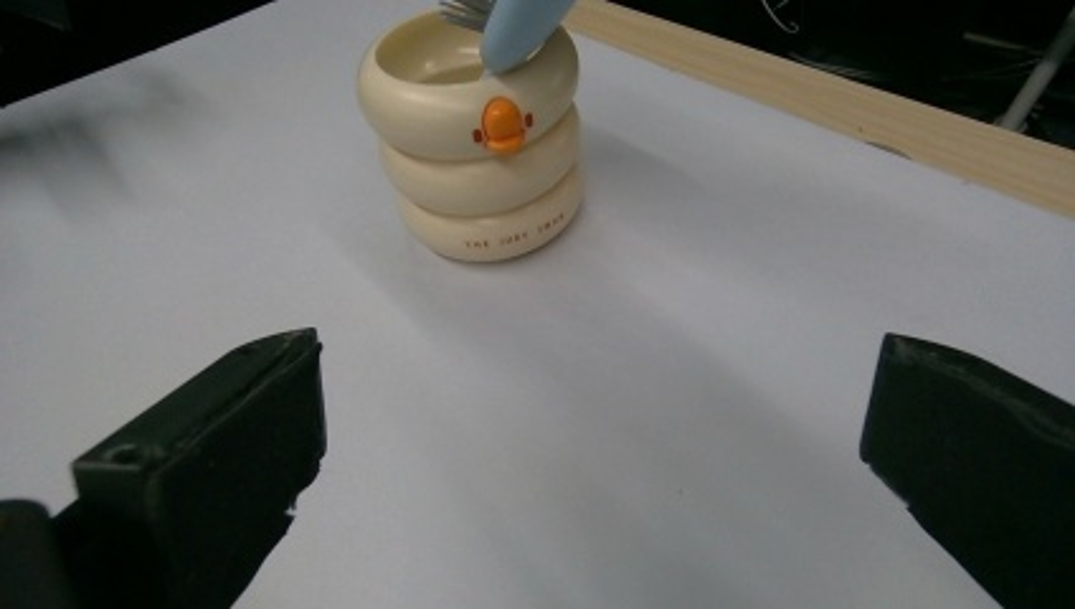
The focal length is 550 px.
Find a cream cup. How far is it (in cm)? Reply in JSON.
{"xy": [432, 102], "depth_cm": 22.3}
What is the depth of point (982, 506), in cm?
6.9
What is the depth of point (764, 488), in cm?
20.4
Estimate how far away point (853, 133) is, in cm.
36.7
